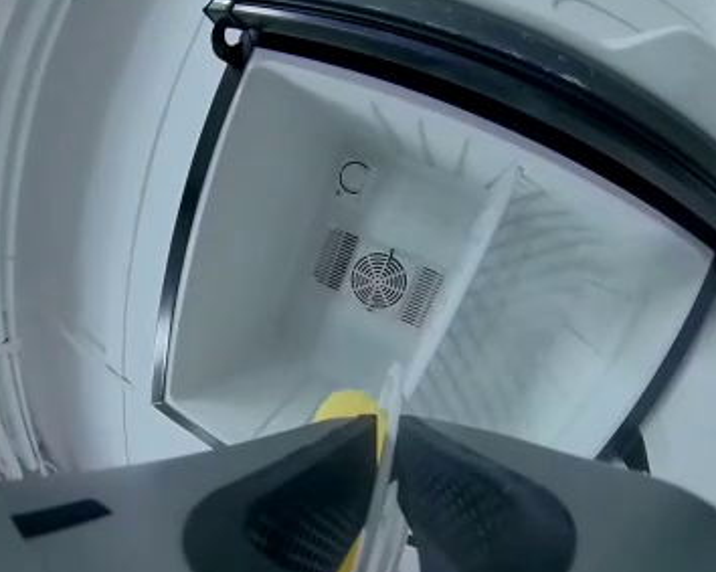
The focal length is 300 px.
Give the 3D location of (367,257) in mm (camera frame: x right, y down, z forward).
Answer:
(13, -40, 436)

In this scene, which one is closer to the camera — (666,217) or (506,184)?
(666,217)

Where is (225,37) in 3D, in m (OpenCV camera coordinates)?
(-0.113, -0.199, 0.198)

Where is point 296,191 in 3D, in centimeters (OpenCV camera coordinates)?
(-7.9, -11.8, 37.2)

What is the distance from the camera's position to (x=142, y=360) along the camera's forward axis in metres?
1.326

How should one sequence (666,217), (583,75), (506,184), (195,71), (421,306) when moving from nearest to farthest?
1. (583,75)
2. (666,217)
3. (506,184)
4. (421,306)
5. (195,71)

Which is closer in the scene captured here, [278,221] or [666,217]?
[666,217]

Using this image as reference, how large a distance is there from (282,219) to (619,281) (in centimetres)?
40.2

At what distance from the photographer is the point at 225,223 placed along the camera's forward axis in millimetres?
288

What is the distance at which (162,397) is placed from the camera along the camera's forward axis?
1.064 ft

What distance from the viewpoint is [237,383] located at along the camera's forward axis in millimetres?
394

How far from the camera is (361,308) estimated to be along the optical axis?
462mm

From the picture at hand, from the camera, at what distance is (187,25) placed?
910 millimetres

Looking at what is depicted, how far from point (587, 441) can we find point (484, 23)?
34.0 centimetres

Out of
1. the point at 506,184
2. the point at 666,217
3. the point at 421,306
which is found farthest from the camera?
the point at 421,306

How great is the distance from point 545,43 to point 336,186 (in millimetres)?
336

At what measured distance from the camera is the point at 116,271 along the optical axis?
1.265m

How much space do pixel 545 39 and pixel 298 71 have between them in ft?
0.595

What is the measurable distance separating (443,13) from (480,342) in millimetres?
401

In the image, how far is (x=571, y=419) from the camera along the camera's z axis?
258 millimetres

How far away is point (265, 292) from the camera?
425 mm

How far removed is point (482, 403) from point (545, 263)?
234 millimetres
